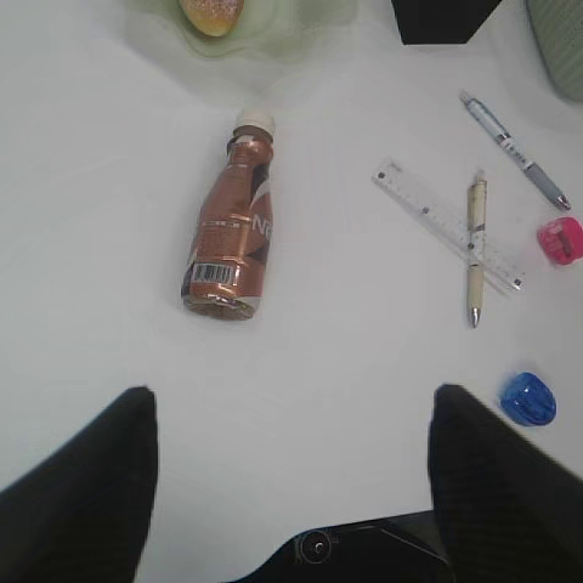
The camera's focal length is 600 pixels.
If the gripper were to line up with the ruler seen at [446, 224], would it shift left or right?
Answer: From what I can see, right.
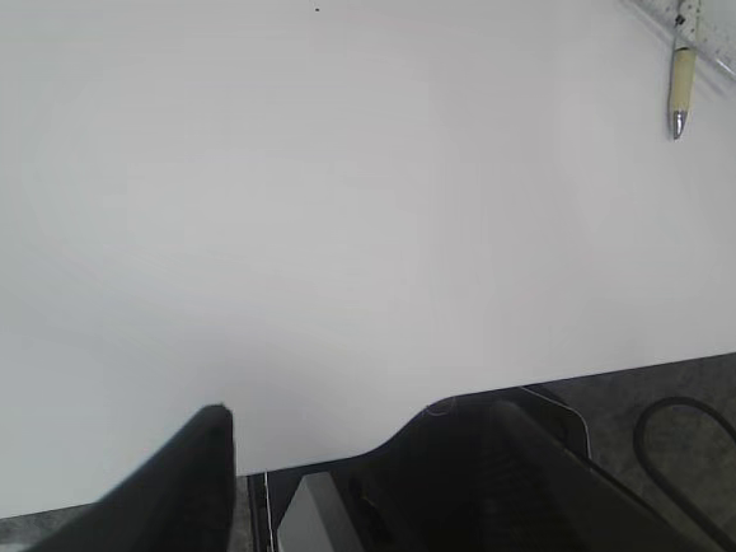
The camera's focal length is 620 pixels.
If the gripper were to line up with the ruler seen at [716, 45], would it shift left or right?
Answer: From what I can see, right.
